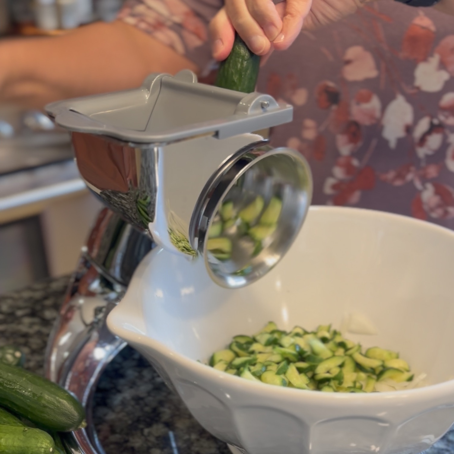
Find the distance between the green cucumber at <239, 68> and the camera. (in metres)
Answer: Around 0.665 metres.
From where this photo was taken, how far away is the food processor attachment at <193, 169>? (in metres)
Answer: It's about 0.616 metres away.
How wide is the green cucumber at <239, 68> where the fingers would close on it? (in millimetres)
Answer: That'd be about 32 millimetres.
